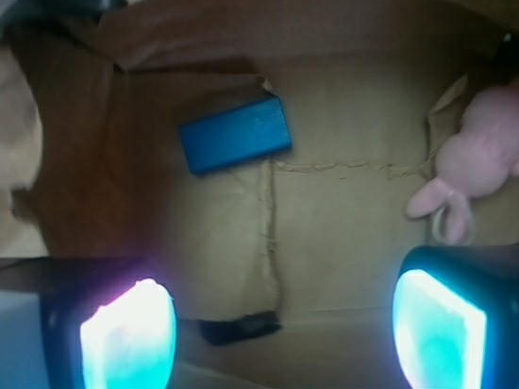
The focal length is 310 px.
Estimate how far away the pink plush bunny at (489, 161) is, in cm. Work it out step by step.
True size ≈ 4.0 cm
Opposite edges: (452, 136), (512, 177)
Size in pixels = √((512 − 452)² + (177 − 136)²) = 73 px
Depth = focal length × true size ÷ size in pixels = 310 × 4.0 ÷ 73 = 17.0 cm
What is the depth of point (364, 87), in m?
0.21
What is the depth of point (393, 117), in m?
0.21
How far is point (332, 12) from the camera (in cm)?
18.2
